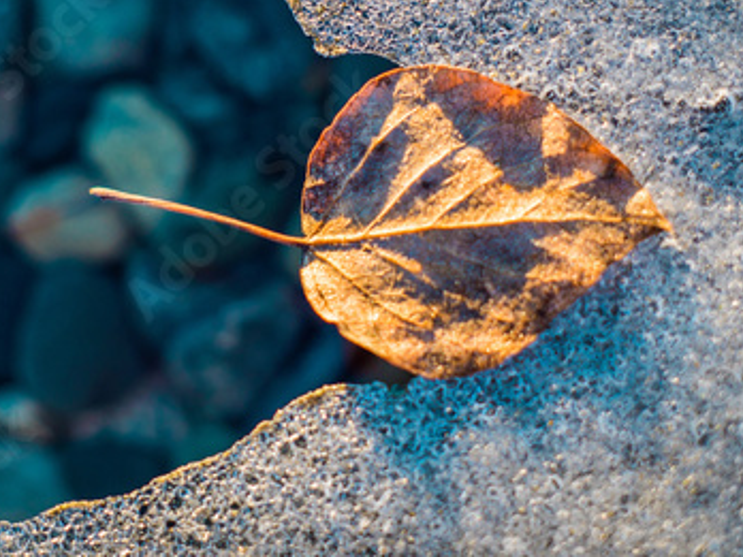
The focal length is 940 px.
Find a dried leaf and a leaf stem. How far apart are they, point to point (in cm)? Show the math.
Dried leaf: at (455, 220), depth ~ 13.5 cm
Leaf stem: at (199, 214), depth ~ 14.8 cm
Difference in the image plane ~ 3.8 cm
Depth difference = 14.8 - 13.5 = 1.3 cm
Distance = sqrt(difference in the image plane**2 + depth difference**2) = sqrt(3.8**2 + 1.3**2) = 4.0 cm
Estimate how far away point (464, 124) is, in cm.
13.7
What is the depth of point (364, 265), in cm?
13.8
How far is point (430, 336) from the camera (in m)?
0.14
